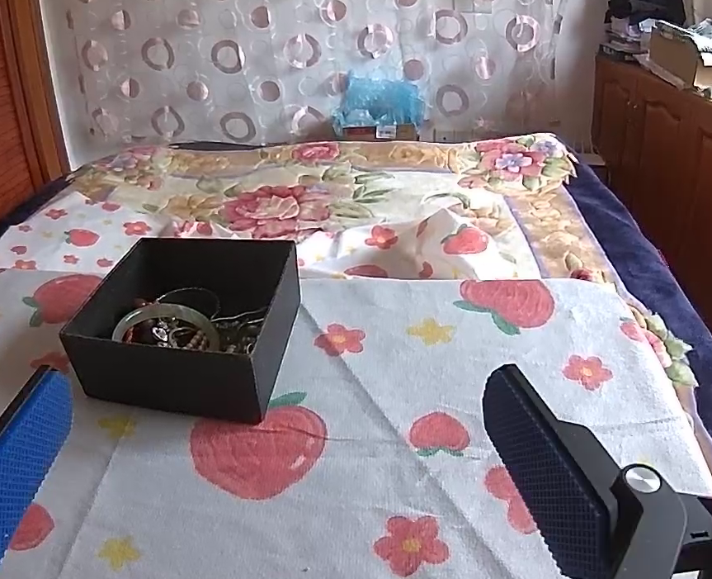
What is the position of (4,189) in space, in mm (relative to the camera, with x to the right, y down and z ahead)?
(-915, -244, 1086)

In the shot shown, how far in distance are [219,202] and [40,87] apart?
1.40m

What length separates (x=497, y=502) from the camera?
0.25m

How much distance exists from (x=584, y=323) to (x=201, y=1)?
2023mm

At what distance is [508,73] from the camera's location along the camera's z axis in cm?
192.0

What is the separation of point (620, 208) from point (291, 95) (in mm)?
1441

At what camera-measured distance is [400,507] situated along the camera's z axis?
0.810ft

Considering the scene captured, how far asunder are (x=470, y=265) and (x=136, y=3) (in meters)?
1.89

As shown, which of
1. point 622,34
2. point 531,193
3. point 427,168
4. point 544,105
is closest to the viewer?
point 531,193

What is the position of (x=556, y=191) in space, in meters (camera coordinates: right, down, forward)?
(0.507, -0.229, 1.188)

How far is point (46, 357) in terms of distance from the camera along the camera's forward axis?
336 millimetres

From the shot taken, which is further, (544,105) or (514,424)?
(544,105)

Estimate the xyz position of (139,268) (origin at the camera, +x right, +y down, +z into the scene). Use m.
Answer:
(-0.167, -0.014, 0.368)

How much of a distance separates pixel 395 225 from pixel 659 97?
1.21 metres

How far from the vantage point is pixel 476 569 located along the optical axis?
21.4 cm

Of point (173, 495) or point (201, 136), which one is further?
point (201, 136)

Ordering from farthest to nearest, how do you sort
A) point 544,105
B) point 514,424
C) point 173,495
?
point 544,105
point 173,495
point 514,424

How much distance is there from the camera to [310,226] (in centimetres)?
109.3

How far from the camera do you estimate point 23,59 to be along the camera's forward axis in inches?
42.33

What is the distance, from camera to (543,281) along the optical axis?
410mm

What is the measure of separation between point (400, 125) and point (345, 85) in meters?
0.31

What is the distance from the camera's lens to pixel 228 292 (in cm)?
38.2

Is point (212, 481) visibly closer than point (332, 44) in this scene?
Yes
